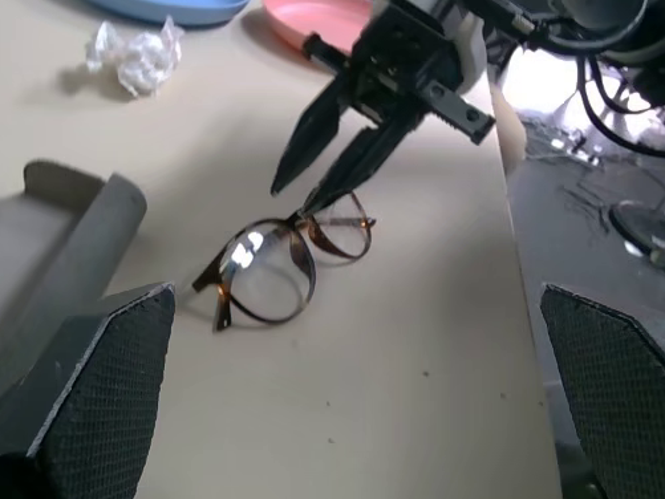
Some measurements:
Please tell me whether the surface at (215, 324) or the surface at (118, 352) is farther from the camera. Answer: The surface at (215, 324) is more distant.
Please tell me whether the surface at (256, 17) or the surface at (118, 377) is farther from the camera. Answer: The surface at (256, 17) is more distant.
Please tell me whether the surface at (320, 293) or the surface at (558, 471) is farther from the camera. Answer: The surface at (320, 293) is more distant.
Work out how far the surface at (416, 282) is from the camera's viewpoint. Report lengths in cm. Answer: Its depth is about 28.4 cm.
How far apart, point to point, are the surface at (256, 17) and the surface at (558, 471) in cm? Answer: I'd say 50.4 cm.
